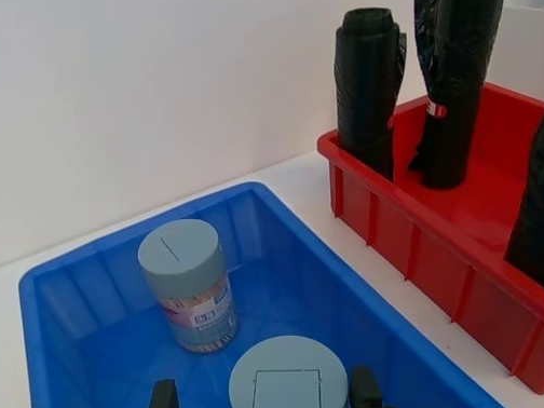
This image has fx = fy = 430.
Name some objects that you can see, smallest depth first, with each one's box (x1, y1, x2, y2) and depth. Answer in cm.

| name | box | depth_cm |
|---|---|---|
| plastic jar with grey lid | [138, 219, 236, 353] | 23.9 |
| black plastic bag roll | [335, 8, 406, 180] | 27.5 |

